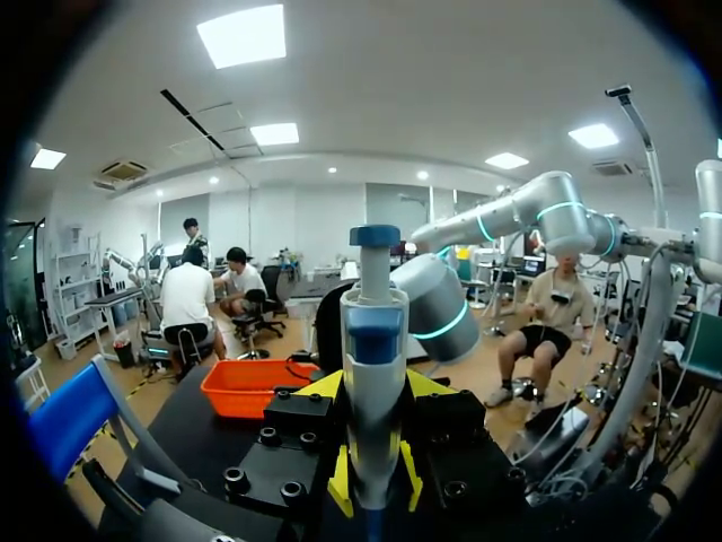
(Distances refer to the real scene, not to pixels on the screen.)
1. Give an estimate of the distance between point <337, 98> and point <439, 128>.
1.41 metres
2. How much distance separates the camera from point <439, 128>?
2.57 metres
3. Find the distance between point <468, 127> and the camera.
2.41 metres
